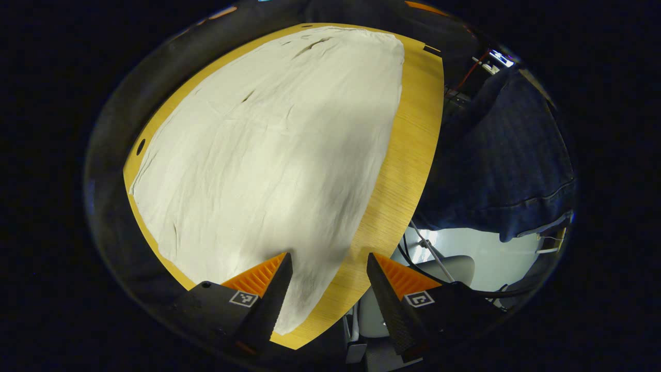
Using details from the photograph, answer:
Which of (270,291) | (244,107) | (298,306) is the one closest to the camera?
(270,291)

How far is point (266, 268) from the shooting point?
116mm

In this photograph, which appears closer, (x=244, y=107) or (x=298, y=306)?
(x=298, y=306)

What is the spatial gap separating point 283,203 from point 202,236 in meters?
0.138

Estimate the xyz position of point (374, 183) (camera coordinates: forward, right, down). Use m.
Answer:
(0.181, 0.050, -0.008)

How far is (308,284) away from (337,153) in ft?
0.588

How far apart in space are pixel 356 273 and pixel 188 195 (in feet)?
0.874

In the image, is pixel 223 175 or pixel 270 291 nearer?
pixel 270 291

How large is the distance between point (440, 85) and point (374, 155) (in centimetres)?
25.1

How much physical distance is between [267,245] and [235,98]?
283 millimetres

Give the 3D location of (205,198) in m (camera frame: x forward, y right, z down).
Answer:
(0.182, -0.174, 0.014)

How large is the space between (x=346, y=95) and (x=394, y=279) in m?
0.260

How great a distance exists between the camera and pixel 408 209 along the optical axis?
0.175 m

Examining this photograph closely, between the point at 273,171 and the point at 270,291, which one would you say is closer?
the point at 270,291

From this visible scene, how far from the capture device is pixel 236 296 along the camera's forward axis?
63mm

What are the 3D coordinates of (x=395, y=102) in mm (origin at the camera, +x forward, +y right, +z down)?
(201, 97, -148)

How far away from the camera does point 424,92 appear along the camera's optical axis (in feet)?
0.667

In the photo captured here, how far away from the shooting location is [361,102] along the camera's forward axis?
20.4cm

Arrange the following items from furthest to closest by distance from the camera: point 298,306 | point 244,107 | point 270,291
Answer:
point 244,107 → point 298,306 → point 270,291

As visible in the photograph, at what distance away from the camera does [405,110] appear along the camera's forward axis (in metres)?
0.195

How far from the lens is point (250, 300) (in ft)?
0.206

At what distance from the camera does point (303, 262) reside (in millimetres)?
166

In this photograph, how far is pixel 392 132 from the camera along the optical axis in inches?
7.47
